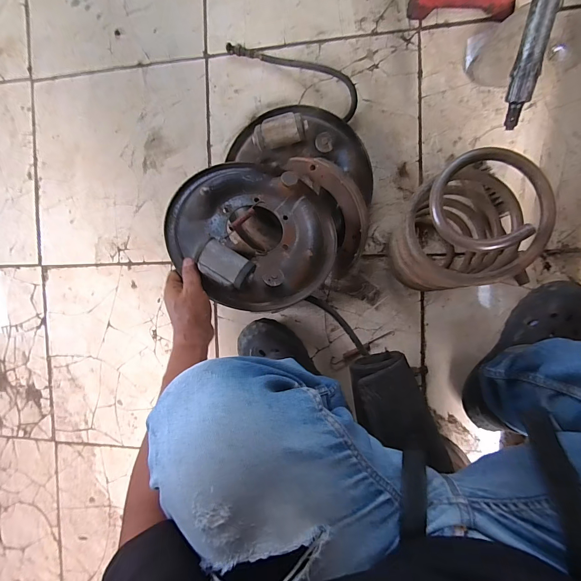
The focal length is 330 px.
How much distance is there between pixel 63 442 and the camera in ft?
2.50

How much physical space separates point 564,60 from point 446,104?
0.19 m

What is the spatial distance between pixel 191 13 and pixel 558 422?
91.5 centimetres

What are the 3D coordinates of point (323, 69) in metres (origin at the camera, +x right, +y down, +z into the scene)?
(0.062, -0.407, 0.615)

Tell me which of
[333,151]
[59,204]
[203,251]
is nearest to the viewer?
[203,251]

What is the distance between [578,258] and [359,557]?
0.60 metres

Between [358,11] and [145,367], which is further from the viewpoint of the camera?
[145,367]

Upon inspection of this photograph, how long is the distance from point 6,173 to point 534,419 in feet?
3.42

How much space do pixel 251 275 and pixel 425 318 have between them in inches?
13.81

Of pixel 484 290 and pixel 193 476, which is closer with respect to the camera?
pixel 193 476

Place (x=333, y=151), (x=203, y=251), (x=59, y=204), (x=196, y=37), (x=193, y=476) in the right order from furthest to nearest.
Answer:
(x=59, y=204) > (x=196, y=37) > (x=333, y=151) > (x=203, y=251) > (x=193, y=476)

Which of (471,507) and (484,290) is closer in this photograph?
(471,507)

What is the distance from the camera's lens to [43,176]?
72.8 cm

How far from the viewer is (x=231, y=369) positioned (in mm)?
265

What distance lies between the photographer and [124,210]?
27.77 inches

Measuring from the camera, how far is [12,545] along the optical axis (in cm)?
78.8

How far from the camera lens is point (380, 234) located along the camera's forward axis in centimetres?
62.7

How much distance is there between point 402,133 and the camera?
2.006 feet

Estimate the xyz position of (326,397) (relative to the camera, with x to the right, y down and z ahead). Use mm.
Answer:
(52, 156, 484)

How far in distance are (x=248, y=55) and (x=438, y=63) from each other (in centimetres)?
35.0

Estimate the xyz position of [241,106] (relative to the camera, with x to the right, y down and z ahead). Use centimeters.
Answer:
(-9.5, -36.0, 65.1)

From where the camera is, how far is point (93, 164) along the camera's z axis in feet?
2.32

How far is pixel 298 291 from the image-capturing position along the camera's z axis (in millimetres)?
526
